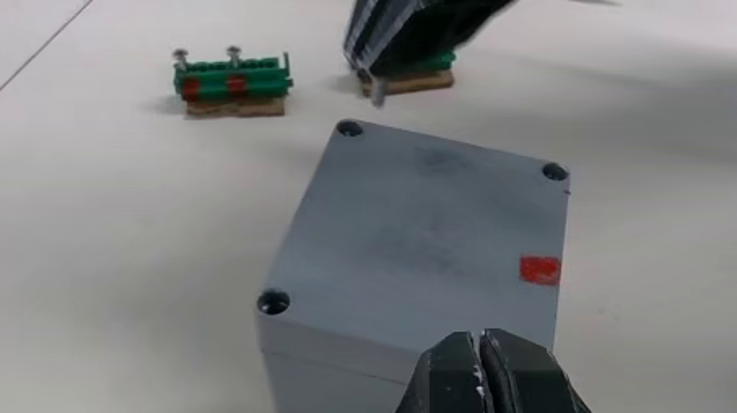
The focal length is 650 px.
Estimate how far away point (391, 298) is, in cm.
15.8
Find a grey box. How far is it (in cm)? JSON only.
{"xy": [423, 238], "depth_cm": 17.1}
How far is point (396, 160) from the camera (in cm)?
18.8
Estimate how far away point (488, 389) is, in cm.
7.4
